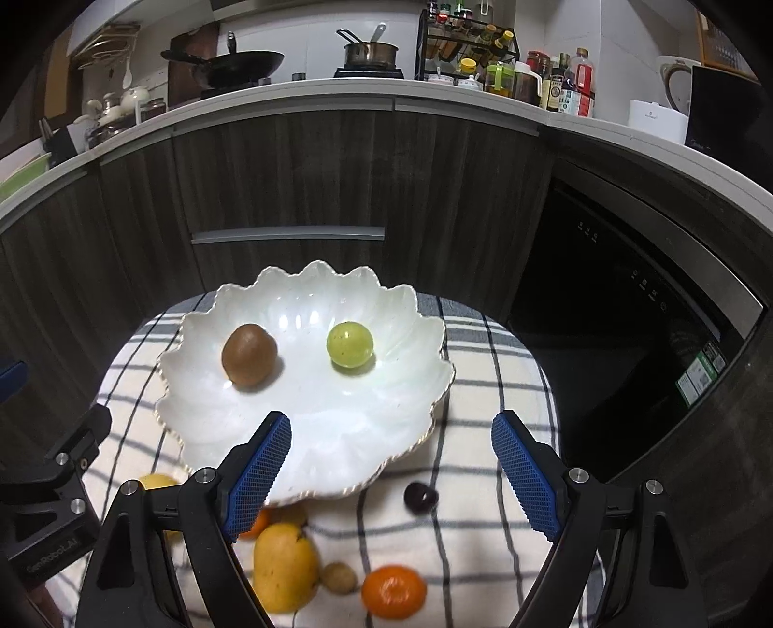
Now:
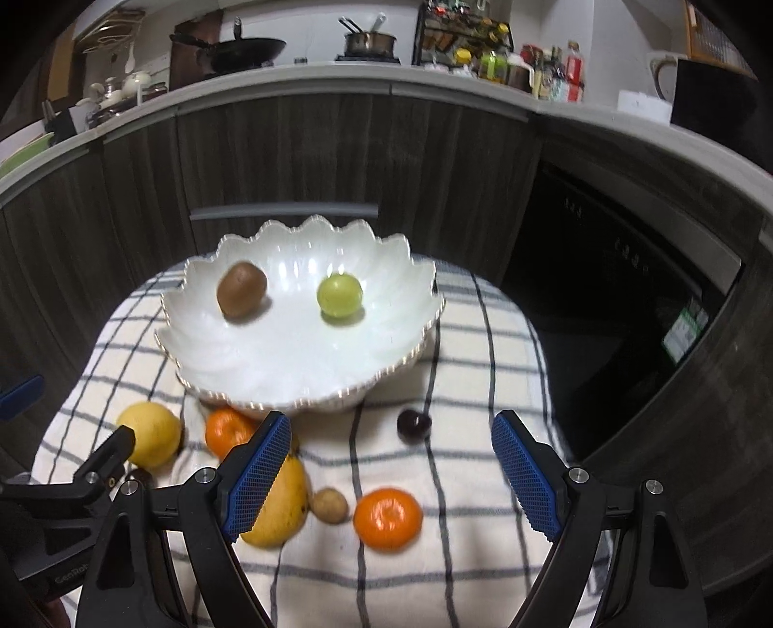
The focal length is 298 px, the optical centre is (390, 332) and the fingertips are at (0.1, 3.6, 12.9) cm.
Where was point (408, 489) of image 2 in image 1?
[414, 565]
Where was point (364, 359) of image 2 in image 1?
[371, 428]
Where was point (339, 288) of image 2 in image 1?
[349, 337]
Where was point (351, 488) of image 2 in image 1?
[359, 561]
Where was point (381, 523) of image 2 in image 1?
[387, 600]
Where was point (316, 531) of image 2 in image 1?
[327, 602]
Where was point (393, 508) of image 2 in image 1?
[398, 587]
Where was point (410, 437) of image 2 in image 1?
[417, 511]
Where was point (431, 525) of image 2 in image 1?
[435, 592]
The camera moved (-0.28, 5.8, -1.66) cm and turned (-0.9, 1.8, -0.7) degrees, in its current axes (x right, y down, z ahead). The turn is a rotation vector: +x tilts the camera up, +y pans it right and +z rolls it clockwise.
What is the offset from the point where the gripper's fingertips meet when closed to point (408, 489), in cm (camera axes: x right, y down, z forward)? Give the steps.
Match in image 1: (414, 565)
Lens distortion: too large to triangulate
Depth by eye ≈ 20.6 cm
Right of the camera ≈ 1.4 cm
Down from the camera ≈ 12.0 cm
From the fingertips = (right, down, depth) - fingertips = (1.4, 12.0, 20.6) - (0.1, 3.6, 12.9) = (1.3, 8.4, 7.7) cm
Would the fingertips close on that exact spot? no
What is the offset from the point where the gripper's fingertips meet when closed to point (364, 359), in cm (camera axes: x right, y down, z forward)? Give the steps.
Match in image 1: (371, 428)
Lens distortion: small
With the camera's turn undone = (371, 428) rotated by (0.9, -1.8, 0.7) degrees = (361, 423)
Shift in y = 423 - 359 = 64 px
Pixels from centre = 423 - 332 = 91 px
Depth = (focal length * move down - pixels from centre * move ahead) / shift = (298 * 5.8 - 91 * (-1.66)) / 64 = (1728.4 - (-151.06)) / 64 = 1879.46 / 64 = 29.4 cm
Right of the camera = (x - centre x) * depth / focal length = (364 - 390) * 29.4 / 298 = -2.6 cm
Down from the camera = (y - centre y) * depth / focal length = (359 - 332) * 29.4 / 298 = 2.7 cm
From the fingertips = (right, down, depth) - fingertips = (-2.6, 2.7, 29.4) - (0.1, 3.6, 12.9) = (-2.7, -0.9, 16.5) cm
Would the fingertips close on that exact spot? no
